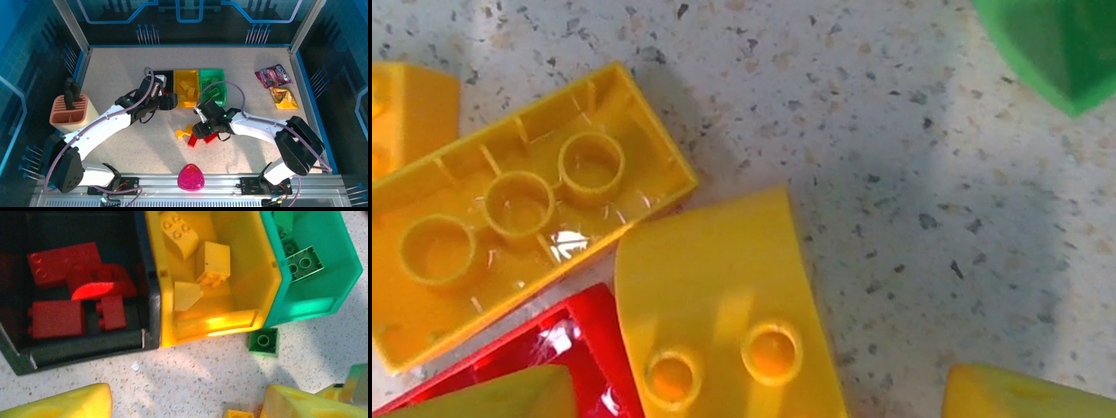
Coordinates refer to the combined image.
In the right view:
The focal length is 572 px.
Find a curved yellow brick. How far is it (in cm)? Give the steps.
Pixel: (734, 338)
Edge pixels: (643, 408), (829, 354)
Size in the image = sqrt((829 - 643)^2 + (408 - 354)^2) = 194 px
True size: about 3.0 cm
Depth = focal length * true size / size in the image = 572 * 3.0 / 194 = 8.8 cm
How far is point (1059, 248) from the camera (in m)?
0.120
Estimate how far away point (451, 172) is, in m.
0.110
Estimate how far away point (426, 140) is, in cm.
12.4
